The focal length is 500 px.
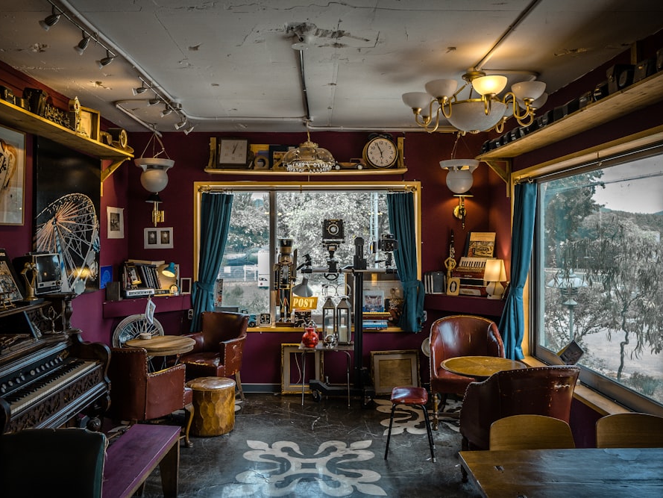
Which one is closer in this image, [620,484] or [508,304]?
[620,484]

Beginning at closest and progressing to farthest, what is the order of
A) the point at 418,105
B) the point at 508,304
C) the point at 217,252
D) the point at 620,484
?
the point at 620,484 → the point at 418,105 → the point at 508,304 → the point at 217,252

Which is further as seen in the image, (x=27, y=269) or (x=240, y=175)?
(x=240, y=175)

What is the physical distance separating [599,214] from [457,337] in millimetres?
1769

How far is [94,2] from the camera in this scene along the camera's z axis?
2738mm

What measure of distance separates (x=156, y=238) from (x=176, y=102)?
189cm

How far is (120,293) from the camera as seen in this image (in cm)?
568

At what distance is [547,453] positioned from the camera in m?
2.51

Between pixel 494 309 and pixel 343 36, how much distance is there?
3.39 m

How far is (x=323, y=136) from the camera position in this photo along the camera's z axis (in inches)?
240

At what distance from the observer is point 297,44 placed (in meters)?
3.36

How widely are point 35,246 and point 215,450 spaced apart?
2296 mm

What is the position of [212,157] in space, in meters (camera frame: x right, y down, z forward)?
(-1.43, -1.10, 6.02)

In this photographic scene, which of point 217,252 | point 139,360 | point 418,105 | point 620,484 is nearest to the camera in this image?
point 620,484

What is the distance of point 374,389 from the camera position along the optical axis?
5700 millimetres

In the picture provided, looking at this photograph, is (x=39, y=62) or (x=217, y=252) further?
(x=217, y=252)

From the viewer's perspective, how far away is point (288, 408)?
17.9ft

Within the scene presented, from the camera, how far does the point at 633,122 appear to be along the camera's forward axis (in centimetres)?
344

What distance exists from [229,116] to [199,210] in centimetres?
131

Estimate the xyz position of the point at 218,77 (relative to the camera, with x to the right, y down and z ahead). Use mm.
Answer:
(-925, -1407, 4111)

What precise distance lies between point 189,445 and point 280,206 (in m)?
3.01

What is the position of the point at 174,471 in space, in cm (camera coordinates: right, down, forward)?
(-109, 155, 348)

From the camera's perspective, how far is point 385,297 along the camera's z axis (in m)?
6.20
